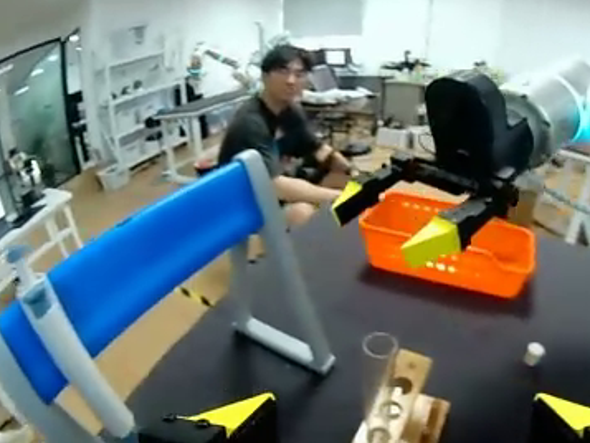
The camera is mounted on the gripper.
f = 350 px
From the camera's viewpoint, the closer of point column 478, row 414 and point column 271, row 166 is point column 478, row 414.
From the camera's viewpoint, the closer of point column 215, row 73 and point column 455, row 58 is point column 455, row 58.
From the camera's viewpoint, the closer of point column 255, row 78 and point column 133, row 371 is point column 133, row 371.
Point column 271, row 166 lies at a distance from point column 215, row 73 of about 14.4 ft.
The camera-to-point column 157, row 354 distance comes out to 5.0 ft.
